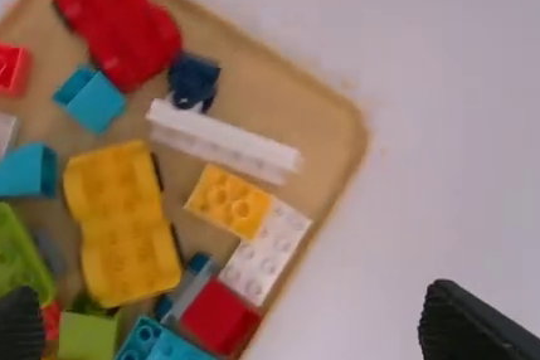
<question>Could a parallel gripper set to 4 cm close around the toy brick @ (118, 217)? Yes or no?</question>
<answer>No.</answer>
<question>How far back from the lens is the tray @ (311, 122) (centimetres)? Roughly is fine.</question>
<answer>35 cm.</answer>
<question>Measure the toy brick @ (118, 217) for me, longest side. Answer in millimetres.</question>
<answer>98 mm.</answer>
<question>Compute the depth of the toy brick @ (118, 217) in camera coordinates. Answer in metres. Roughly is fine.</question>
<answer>0.31 m.</answer>
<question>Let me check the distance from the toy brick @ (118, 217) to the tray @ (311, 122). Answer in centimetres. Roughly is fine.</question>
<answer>15 cm.</answer>
